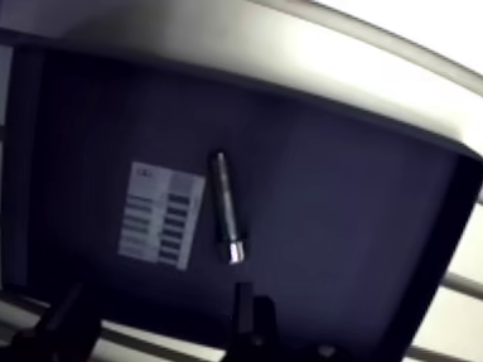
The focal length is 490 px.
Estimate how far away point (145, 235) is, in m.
0.236
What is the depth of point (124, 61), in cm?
18.2
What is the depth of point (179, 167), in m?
0.221
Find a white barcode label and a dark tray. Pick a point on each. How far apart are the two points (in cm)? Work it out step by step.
White barcode label: pixel (163, 189), depth ≈ 22.5 cm
Dark tray: pixel (357, 187), depth ≈ 22.1 cm
Offset across the image ≈ 9.1 cm
Depth offset = 22.5 - 22.1 = 0.4 cm
Distance = sqrt(offset across the image^2 + depth offset^2) = sqrt(9.1^2 + 0.4^2) = 9.1 cm
